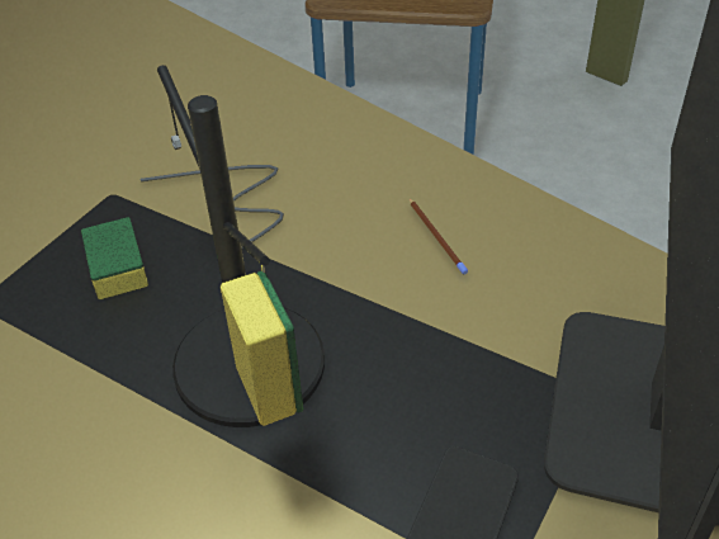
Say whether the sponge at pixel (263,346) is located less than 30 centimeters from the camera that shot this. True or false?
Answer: False
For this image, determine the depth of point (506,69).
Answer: 260.7 centimeters
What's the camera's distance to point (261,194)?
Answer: 110.3 centimeters
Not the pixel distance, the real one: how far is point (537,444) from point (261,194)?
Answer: 48.3 centimeters
